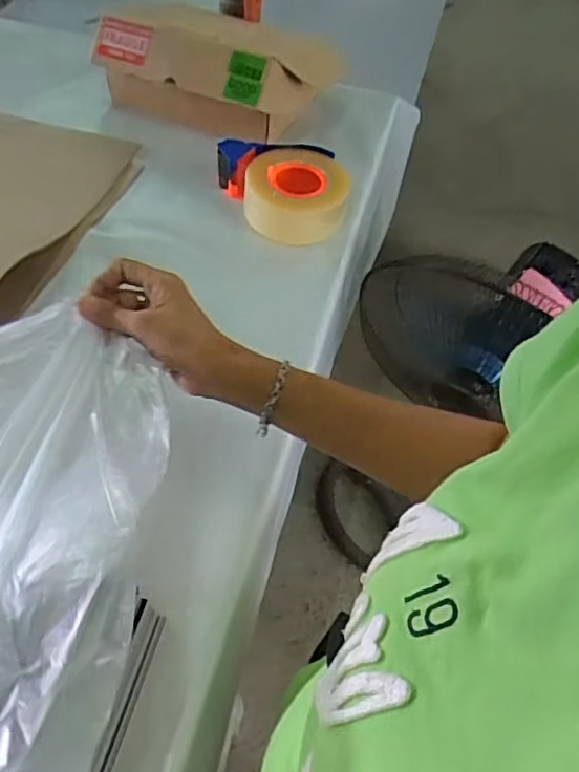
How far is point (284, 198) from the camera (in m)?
0.796
